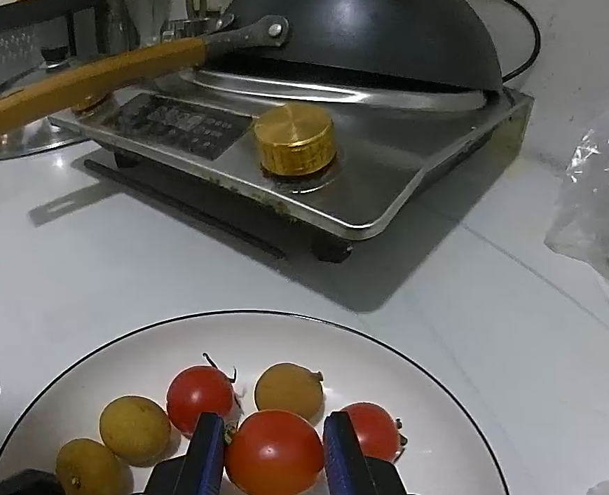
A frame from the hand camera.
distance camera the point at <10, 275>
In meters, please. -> 0.238 m.
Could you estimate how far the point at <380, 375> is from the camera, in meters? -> 0.163 m.
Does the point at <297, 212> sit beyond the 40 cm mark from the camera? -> No.
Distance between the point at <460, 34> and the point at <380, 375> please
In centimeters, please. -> 31.7 cm.
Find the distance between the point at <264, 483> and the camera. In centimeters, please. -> 10.3 cm.
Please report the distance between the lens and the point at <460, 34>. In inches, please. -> 13.2 in.
